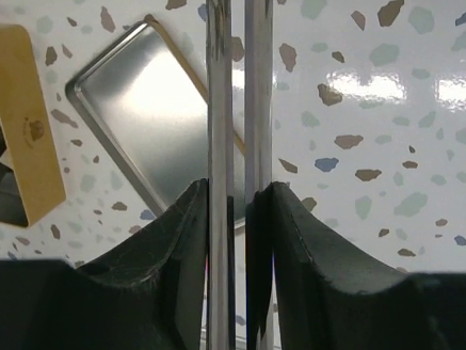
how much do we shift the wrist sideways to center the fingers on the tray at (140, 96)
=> My estimate is 8.8 centimeters left.
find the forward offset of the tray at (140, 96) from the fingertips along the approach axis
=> Looks like 17.7 centimeters.
